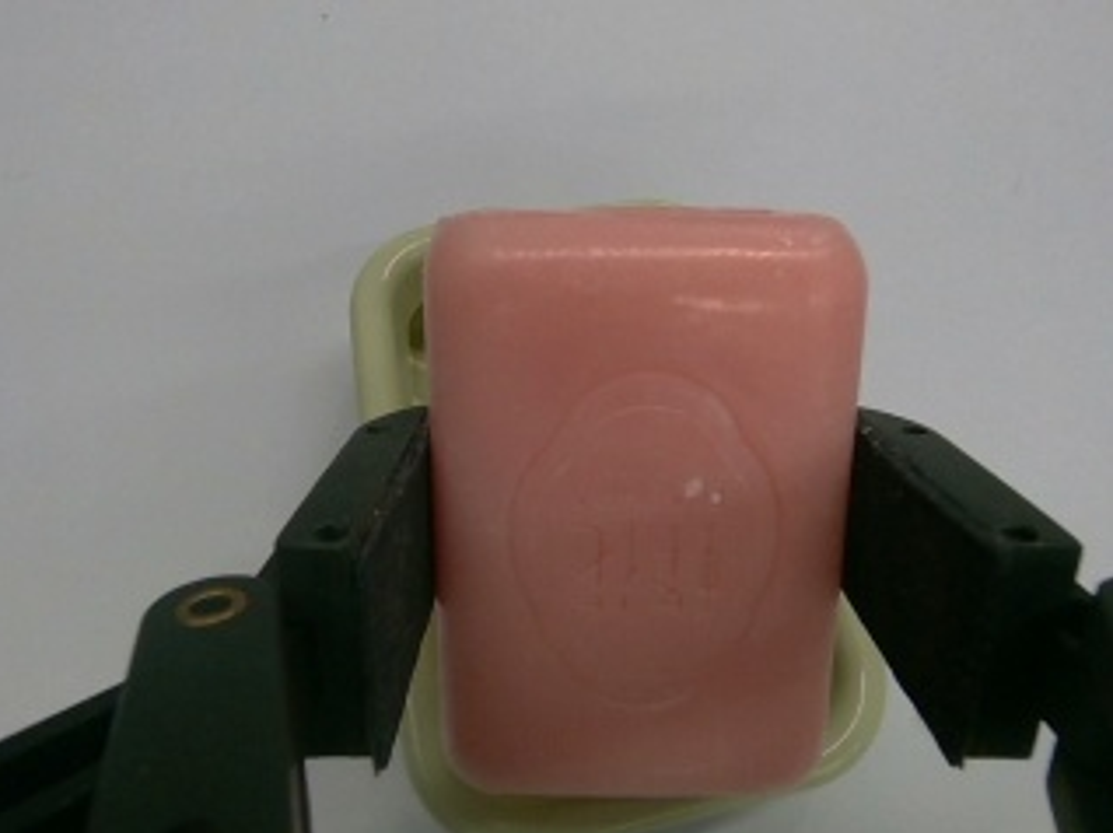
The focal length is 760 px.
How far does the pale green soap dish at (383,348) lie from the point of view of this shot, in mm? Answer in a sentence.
The camera sees the pale green soap dish at (383,348) at a depth of 153 mm.
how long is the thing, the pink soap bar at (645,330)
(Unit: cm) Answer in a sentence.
From one end to the other, the pink soap bar at (645,330) is roughly 7.0 cm.
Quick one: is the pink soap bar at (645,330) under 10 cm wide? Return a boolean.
true
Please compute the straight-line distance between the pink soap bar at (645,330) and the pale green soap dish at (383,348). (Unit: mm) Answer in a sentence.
Measured point to point, the pink soap bar at (645,330) and the pale green soap dish at (383,348) are 83 mm apart.
